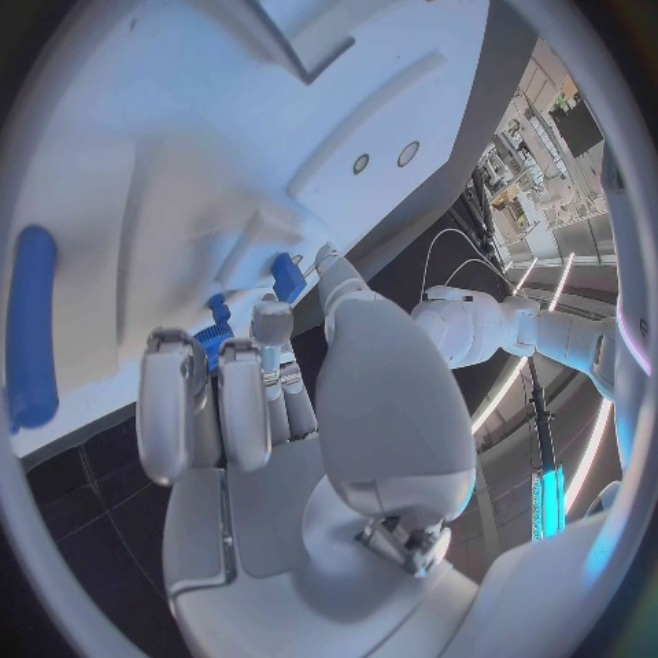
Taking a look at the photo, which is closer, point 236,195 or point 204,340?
point 236,195

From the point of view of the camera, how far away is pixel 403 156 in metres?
0.108

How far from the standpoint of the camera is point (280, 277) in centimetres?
12.7

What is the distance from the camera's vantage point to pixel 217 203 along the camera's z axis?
0.068 metres

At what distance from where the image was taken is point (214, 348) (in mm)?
157

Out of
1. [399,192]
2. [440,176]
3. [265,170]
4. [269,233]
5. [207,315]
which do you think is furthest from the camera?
[440,176]

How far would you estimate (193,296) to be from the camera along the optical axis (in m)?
0.104

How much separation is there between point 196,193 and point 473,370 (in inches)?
56.45

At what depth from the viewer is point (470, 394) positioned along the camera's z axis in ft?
3.270

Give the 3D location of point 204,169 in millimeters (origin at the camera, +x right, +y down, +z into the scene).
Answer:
(-45, -49, 52)

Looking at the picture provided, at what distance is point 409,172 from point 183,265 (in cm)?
18.3

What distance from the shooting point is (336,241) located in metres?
0.177

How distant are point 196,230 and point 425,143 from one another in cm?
16.7

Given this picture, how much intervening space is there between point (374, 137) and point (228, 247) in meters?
0.098

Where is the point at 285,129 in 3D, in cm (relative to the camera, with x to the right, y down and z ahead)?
(-1.6, -6.7, 5.9)

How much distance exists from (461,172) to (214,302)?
0.429 metres

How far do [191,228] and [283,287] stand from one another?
0.069 meters

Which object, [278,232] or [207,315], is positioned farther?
[207,315]

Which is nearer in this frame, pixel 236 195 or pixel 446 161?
pixel 236 195

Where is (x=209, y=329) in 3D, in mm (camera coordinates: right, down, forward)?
(-104, 1, 150)

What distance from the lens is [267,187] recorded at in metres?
0.080

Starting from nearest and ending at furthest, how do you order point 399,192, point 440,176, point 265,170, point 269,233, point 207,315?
point 265,170 → point 269,233 → point 207,315 → point 399,192 → point 440,176

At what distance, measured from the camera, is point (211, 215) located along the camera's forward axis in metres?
0.071
